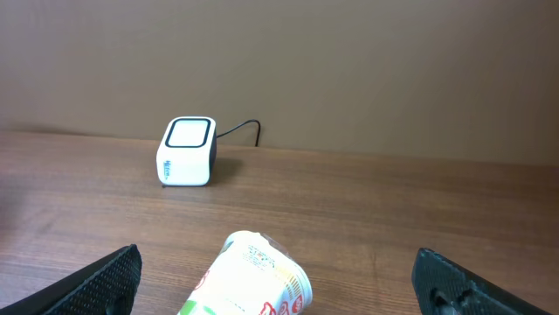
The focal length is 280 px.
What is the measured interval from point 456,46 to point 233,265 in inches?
21.46

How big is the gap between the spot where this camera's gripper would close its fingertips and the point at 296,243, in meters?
0.290

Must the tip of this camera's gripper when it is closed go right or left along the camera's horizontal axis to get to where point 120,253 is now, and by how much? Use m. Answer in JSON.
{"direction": "left", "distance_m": 0.047}

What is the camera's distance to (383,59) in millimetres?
539

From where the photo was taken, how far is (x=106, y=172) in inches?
21.00

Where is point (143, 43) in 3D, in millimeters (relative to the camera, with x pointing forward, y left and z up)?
(588, 278, 236)

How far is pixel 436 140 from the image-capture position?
59.5cm

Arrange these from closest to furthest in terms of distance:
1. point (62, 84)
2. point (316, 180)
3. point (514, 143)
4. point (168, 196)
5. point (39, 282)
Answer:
point (39, 282)
point (168, 196)
point (316, 180)
point (514, 143)
point (62, 84)

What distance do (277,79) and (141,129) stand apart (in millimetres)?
355

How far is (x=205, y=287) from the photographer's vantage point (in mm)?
217

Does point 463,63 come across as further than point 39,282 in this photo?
Yes

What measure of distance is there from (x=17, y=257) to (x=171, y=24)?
1.502 feet

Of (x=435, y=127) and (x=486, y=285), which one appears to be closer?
(x=486, y=285)

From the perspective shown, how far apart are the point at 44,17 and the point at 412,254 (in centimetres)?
81.7

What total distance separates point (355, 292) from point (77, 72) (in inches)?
28.21

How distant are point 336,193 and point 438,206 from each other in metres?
0.160

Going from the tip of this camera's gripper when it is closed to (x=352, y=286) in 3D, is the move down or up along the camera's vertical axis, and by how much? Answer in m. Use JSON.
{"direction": "down", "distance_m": 0.109}

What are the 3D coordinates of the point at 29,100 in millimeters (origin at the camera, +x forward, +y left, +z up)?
(686, 606, 138)

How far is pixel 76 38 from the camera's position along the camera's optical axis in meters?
0.603

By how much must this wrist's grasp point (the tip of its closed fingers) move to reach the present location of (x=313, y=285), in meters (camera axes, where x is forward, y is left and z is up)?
(0.217, -0.040, -0.108)

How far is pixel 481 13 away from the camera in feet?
1.595

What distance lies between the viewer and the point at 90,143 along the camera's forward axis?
25.87 inches

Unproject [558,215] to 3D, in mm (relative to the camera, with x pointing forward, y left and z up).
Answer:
(434, -434, -91)

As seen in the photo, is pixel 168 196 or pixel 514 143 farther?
pixel 514 143

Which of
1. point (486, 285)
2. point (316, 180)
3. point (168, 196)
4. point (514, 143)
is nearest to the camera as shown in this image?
point (486, 285)

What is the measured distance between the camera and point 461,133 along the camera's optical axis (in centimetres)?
58.1

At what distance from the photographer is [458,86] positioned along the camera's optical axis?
0.543 metres
